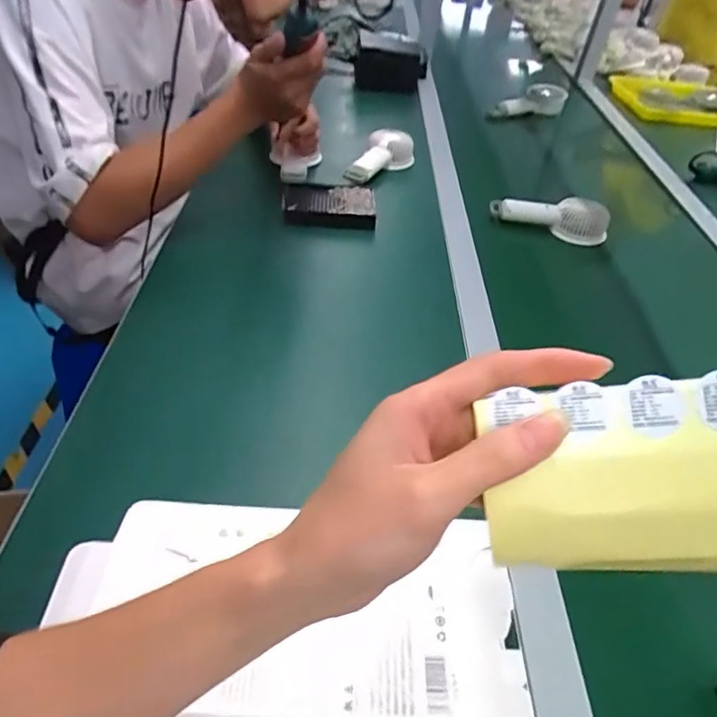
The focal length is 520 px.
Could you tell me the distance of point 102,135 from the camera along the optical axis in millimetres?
641

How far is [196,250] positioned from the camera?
892 mm

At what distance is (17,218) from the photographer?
31.40 inches

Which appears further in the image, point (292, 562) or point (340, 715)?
point (340, 715)

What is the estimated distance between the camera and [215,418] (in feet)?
3.54

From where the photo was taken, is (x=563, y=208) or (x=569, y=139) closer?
(x=563, y=208)

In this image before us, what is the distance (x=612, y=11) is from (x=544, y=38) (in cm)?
30.7

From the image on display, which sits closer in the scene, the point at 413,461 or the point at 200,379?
the point at 413,461

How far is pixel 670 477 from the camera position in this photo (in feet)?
0.67

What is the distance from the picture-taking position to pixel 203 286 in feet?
3.11

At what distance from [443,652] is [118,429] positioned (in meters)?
0.87

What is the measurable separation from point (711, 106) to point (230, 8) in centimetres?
127.4

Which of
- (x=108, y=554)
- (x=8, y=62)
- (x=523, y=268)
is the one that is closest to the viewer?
(x=108, y=554)

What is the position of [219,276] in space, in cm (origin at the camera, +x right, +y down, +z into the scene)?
(-24.9, -14.7, 93.6)

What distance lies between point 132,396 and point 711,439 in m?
1.02

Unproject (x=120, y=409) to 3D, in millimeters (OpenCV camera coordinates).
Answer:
(-475, 102, 1042)

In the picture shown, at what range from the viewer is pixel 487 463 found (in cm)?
19.7

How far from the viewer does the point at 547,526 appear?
22.5 cm

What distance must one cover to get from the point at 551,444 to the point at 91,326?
899 mm

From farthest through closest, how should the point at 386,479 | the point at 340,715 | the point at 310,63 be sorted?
the point at 310,63 → the point at 340,715 → the point at 386,479

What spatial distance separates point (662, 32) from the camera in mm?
1450

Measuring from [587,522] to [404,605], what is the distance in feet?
0.63

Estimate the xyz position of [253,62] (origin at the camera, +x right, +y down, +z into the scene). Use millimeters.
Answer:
(-119, -337, 596)
